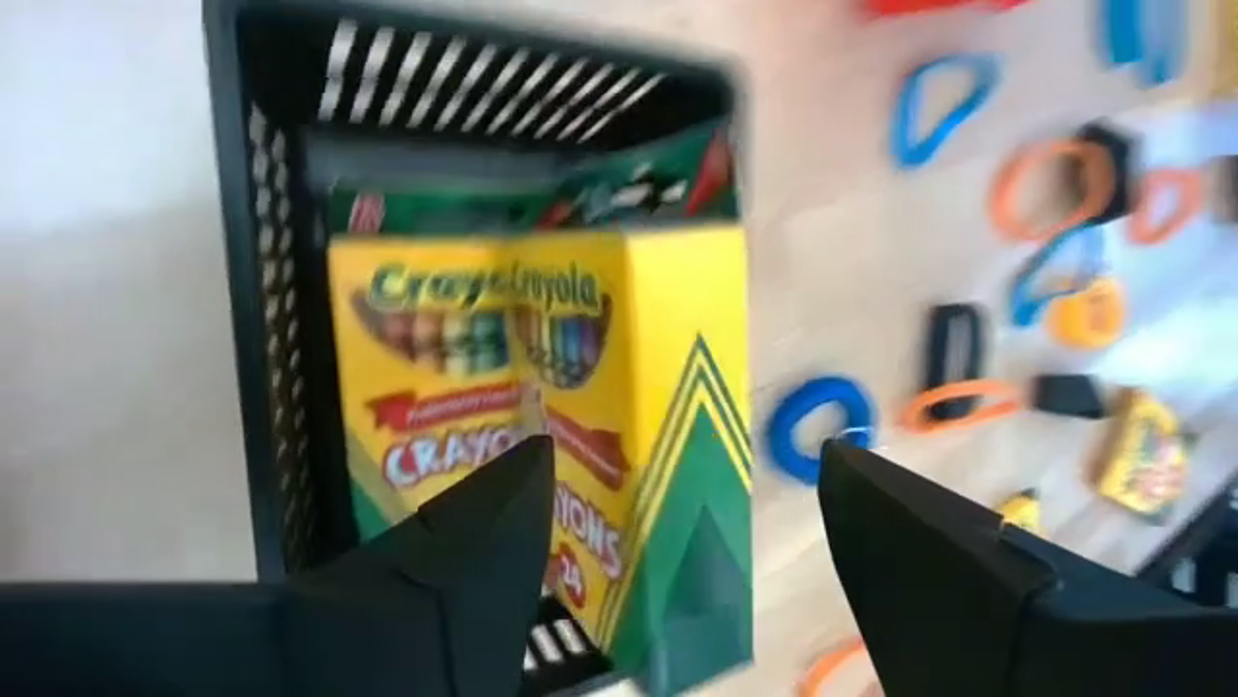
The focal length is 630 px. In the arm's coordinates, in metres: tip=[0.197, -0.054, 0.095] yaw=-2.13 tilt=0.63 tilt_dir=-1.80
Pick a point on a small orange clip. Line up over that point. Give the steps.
Small orange clip: at (970, 388)
Spot straight below the gripper: (503, 389)
Gap right in the image ≈ 0.269 m
Gap up in the image ≈ -0.034 m
Image right, in the arm's axes = (cos(yaw), sin(yaw)) = (cos(-2.13), sin(-2.13)) = (-0.531, -0.848)
Image up, in the arm's axes = (-sin(yaw), cos(yaw)) = (0.848, -0.531)
Move = gap right × image right + gap up × image up = 0.269 × (-0.531, -0.848) + (-0.034) × (0.848, -0.531) = (-0.172, -0.210) m
Target = tip + move = (0.197, -0.054) + (-0.172, -0.210) = (0.025, -0.264) m
Distance to move = √((-0.172)² + (-0.210)²) = 0.271 m
Lined up already (within 0.02 m)? 0.271 ≥ 0.02, so no
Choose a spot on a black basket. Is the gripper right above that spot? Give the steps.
Black basket: at (380, 74)
Spot straight below the gripper: (503, 389)
Gap right in the image ≈ -0.027 m
Gap up in the image ≈ 0.079 m
Image right, in the arm's axes = (cos(yaw), sin(yaw)) = (cos(-2.13), sin(-2.13)) = (-0.531, -0.848)
Image up, in the arm's axes = (-sin(yaw), cos(yaw)) = (0.848, -0.531)
Move = gap right × image right + gap up × image up = -0.027 × (-0.531, -0.848) + 0.079 × (0.848, -0.531) = (0.081, -0.019) m
Target = tip + move = (0.197, -0.054) + (0.081, -0.019) = (0.278, -0.073) m
Distance to move = √(0.081² + (-0.019)²) = 0.083 m
Lined up (within 0.02 m)? 0.083 ≥ 0.02, so no
